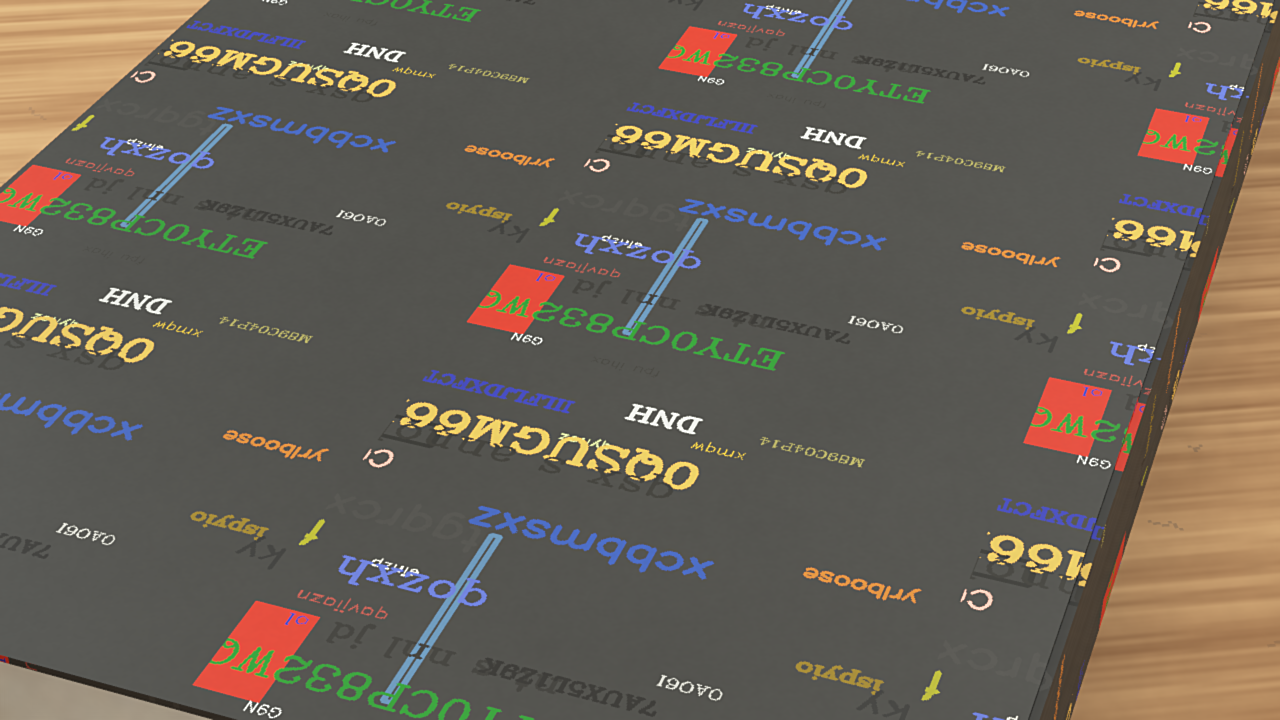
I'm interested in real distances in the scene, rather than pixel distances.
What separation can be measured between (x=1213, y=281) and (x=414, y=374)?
0.133 meters

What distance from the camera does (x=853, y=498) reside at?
0.286 meters

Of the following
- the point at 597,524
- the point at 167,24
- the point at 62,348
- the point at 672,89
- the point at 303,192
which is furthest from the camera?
the point at 167,24

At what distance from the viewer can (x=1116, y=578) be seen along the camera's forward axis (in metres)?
0.315

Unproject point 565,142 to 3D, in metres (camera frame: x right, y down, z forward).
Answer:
(-0.011, -0.031, 0.352)

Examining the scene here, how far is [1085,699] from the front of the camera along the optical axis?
29.6 cm

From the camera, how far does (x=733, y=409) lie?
0.984 feet

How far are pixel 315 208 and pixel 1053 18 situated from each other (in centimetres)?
12.3

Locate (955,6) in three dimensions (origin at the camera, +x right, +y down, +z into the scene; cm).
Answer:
(5.0, -5.6, 38.8)

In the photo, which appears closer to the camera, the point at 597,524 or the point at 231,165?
the point at 597,524

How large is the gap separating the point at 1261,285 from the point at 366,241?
136mm

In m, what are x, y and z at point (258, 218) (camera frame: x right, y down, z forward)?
(-0.052, -0.019, 0.335)

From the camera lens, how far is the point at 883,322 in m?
0.316

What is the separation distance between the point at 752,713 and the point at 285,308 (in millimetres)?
94

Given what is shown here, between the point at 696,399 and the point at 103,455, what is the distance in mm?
71

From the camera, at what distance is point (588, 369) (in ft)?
1.006

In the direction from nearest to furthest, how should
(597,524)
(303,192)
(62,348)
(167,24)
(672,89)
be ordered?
1. (597,524)
2. (62,348)
3. (303,192)
4. (672,89)
5. (167,24)

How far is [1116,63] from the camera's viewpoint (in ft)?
1.223

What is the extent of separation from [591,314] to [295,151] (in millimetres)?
59

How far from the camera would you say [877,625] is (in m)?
0.268

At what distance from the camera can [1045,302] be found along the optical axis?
0.320m
